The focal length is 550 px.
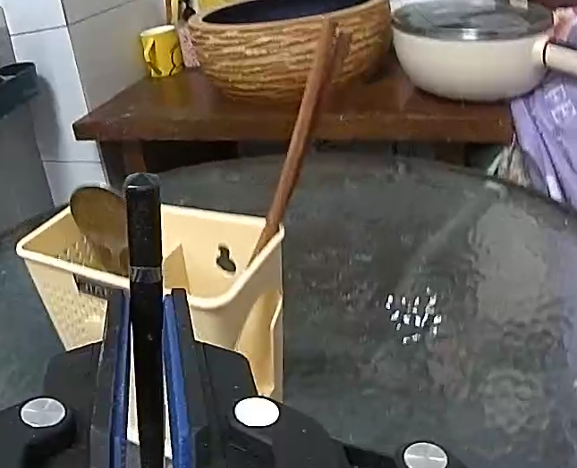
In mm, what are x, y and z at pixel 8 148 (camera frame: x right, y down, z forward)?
(-576, -172, 1026)

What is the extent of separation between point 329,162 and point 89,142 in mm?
599

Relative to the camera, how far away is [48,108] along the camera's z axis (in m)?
1.059

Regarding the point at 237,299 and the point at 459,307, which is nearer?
the point at 237,299

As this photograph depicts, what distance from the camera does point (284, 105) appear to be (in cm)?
91.0

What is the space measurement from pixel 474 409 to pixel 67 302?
0.907 ft

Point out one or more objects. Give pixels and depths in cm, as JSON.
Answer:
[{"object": "black chopstick", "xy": [144, 265], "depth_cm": 11.6}]

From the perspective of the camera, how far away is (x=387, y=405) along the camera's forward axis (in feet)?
1.214

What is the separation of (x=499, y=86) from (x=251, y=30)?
0.401 meters

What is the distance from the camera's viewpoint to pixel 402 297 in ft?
1.541

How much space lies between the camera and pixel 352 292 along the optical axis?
0.482 meters

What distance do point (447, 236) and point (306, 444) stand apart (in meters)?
0.486

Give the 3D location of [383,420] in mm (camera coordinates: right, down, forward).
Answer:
(70, 126, 359)

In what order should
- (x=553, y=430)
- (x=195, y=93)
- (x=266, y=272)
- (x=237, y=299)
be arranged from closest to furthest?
(x=237, y=299), (x=266, y=272), (x=553, y=430), (x=195, y=93)

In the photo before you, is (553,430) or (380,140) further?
(380,140)

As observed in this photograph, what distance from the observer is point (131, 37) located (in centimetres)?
115.3

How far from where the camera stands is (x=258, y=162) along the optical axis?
73.8 cm

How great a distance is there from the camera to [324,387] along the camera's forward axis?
0.392 m
